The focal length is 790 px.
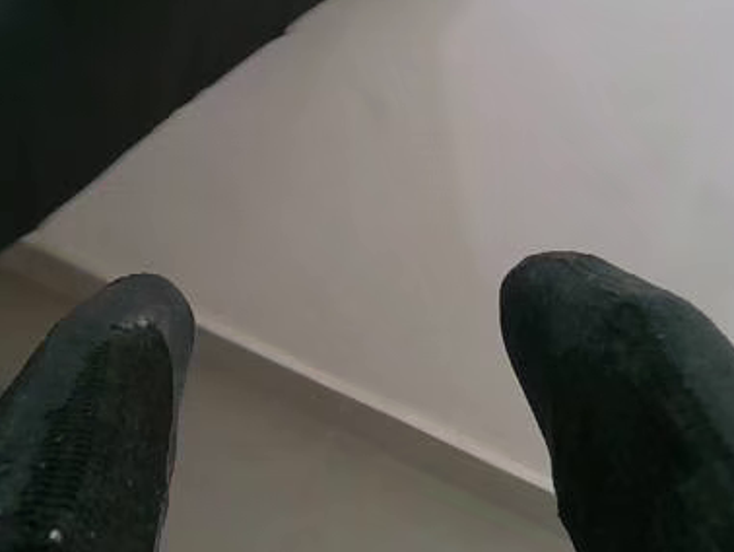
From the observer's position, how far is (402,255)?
846mm

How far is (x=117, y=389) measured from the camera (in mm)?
71

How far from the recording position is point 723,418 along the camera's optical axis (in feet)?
0.220

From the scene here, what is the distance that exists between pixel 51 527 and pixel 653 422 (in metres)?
0.050

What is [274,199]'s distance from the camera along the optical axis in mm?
853

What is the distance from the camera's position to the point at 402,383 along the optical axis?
0.950 meters

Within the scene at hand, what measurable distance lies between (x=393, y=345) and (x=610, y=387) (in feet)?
2.769

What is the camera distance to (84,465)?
65mm

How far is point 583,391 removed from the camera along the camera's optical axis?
0.264 ft

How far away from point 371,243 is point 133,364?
77.6cm

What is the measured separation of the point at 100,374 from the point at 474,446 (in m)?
0.930

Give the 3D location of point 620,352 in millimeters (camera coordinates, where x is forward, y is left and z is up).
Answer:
(77, -24, -7)

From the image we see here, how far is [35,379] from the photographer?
7.2 cm

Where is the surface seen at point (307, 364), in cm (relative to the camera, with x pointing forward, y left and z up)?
(98.5, 7.4, -10.8)

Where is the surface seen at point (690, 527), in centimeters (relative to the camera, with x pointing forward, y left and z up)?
(6.6, -2.5, -1.9)

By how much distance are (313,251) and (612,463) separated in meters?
0.807

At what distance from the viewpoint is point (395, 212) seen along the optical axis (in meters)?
0.821
